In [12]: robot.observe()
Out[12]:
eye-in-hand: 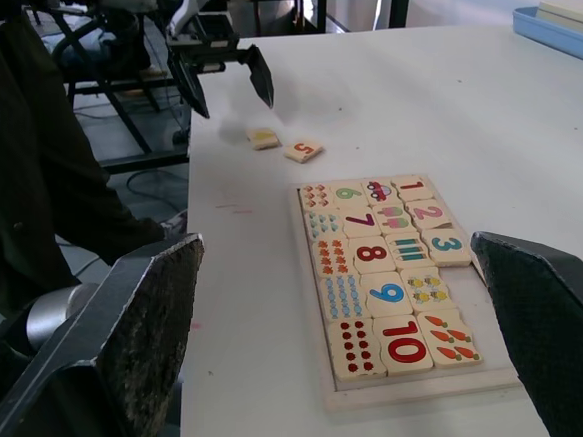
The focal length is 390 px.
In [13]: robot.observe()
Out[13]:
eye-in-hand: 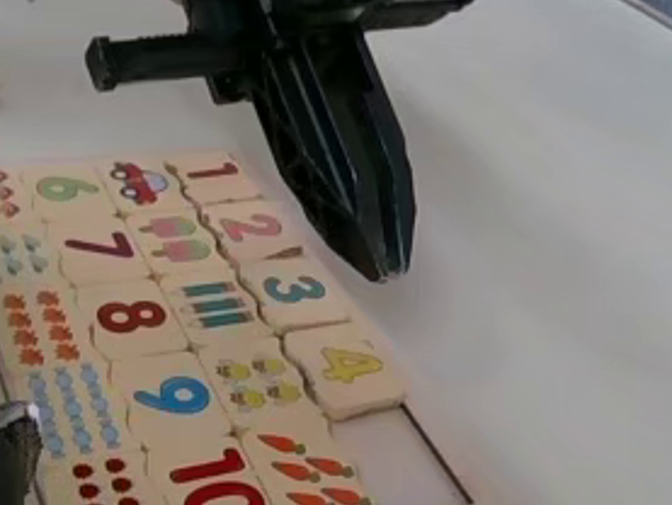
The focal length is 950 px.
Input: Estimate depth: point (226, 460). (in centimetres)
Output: 24.8
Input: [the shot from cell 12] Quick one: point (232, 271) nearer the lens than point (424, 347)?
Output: no
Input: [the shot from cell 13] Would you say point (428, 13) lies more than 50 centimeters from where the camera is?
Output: no
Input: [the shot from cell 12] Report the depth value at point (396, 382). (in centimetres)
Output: 20.6
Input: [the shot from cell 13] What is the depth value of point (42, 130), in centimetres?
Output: 37.7
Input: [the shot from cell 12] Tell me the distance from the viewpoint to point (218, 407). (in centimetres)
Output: 20.2
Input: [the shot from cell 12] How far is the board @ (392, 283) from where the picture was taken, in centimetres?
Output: 25.4
